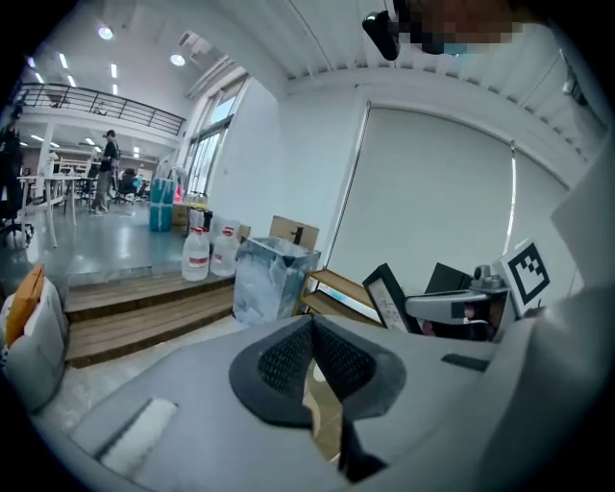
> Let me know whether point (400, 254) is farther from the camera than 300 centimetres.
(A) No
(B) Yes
(A) No
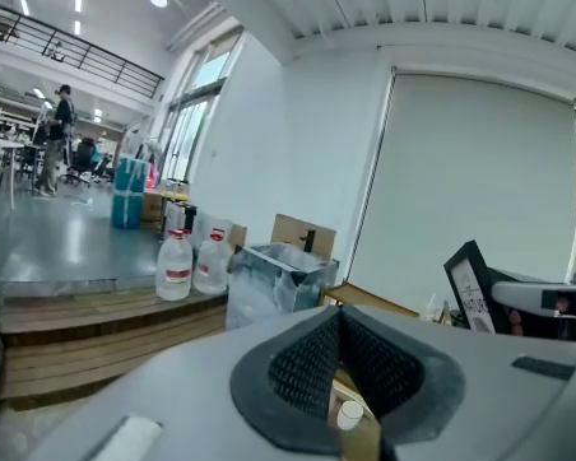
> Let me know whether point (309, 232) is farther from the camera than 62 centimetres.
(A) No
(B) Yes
(B) Yes
